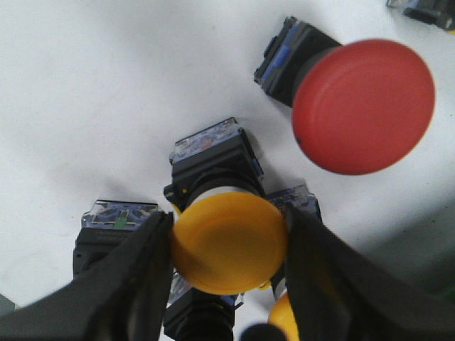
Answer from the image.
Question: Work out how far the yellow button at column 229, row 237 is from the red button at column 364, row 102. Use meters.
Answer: about 0.055 m

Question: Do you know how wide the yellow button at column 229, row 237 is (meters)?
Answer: about 0.038 m

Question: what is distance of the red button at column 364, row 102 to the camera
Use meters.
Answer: about 0.092 m

